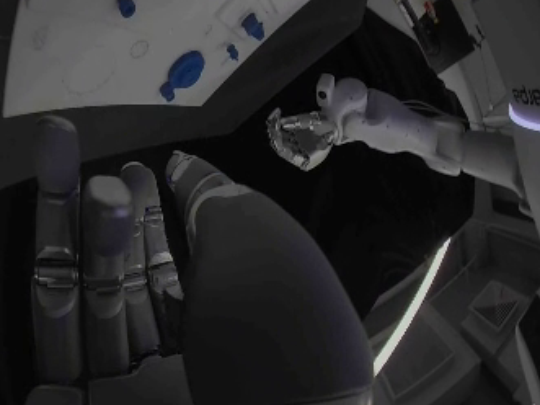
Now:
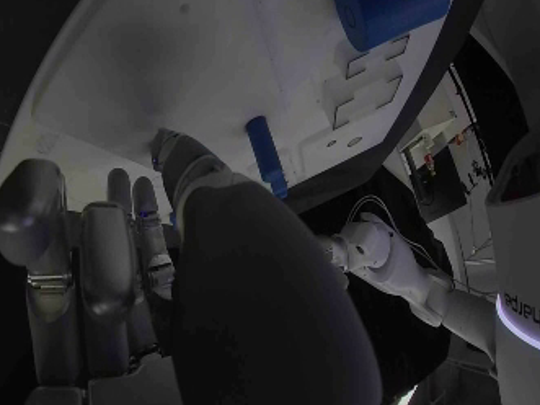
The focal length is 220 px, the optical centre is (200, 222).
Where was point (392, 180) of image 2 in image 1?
[392, 31]
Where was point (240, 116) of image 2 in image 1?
out of view
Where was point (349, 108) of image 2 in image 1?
out of view
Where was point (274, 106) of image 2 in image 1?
out of view
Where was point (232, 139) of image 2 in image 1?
out of view
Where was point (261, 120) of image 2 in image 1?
out of view
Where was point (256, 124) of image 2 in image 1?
out of view
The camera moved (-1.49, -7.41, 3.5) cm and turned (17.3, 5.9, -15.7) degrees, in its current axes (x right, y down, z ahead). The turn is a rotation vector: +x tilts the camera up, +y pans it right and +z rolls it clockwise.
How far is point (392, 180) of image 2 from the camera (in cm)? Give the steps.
Match in image 1: (392, 31)
Lens distortion: too large to triangulate
Estimated depth ≈ 103.2 cm
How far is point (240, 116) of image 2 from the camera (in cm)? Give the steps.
Match in image 1: out of view, so can't triangulate
Estimated depth ≈ 14.1 cm
